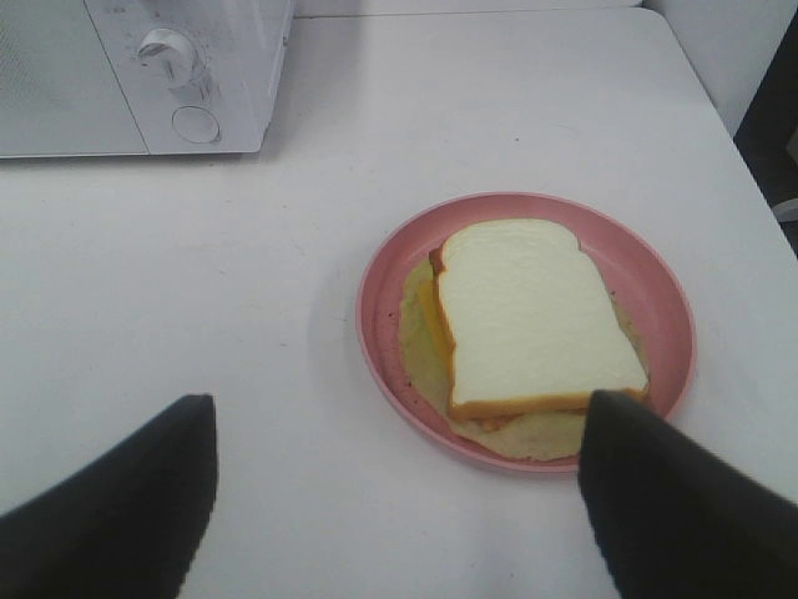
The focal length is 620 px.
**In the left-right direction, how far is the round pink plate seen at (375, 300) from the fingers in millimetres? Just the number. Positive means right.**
-9

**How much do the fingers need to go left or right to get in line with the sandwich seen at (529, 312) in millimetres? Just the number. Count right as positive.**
81

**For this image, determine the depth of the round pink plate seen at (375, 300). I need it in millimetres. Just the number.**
420

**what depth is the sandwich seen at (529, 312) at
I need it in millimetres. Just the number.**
363

